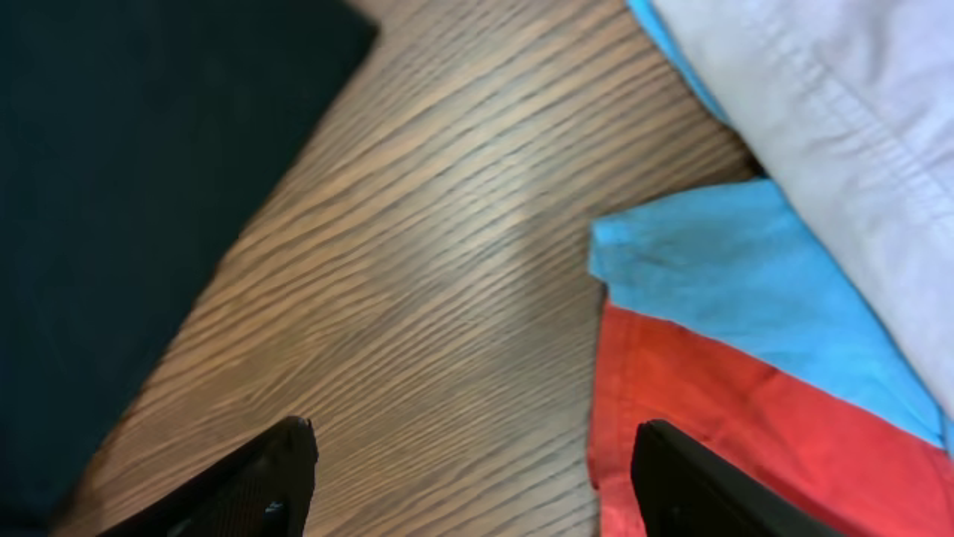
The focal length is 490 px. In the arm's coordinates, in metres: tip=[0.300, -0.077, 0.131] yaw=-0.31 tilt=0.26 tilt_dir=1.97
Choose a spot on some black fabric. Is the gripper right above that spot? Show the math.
Black fabric: pixel (170, 94)
Where the gripper would land: (525, 274)
Offset right in the image ≈ -0.183 m
Offset up in the image ≈ 0.085 m
Image right, in the arm's axes = (cos(yaw), sin(yaw)) = (cos(-0.31), sin(-0.31)) = (0.952, -0.305)
Image up, in the arm's axes = (-sin(yaw), cos(yaw)) = (0.305, 0.952)
Move = offset right × image right + offset up × image up = -0.183 × (0.952, -0.305) + 0.085 × (0.305, 0.952) = (-0.148, 0.137) m
New position = tip + move = (0.300, -0.077) + (-0.148, 0.137) = (0.152, 0.060) m
Distance to move = √((-0.148)² + 0.137²) = 0.202 m
Lined up (within 0.02 m)? 0.202 ≥ 0.02, so no
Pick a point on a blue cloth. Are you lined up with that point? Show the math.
Blue cloth: pixel (710, 260)
Where the gripper would land: (525, 274)
Offset right in the image ≈ 0.077 m
Offset up in the image ≈ 0.013 m
Image right, in the arm's axes = (cos(yaw), sin(yaw)) = (cos(-0.31), sin(-0.31)) = (0.952, -0.305)
Image up, in the arm's axes = (-sin(yaw), cos(yaw)) = (0.305, 0.952)
Move = offset right × image right + offset up × image up = 0.077 × (0.952, -0.305) + 0.013 × (0.305, 0.952) = (0.077, -0.011) m
New position = tip + move = (0.300, -0.077) + (0.077, -0.011) = (0.377, -0.088) m
Distance to move = √(0.077² + (-0.011)²) = 0.078 m
Lined up (within 0.02 m)? 0.078 ≥ 0.02, so no
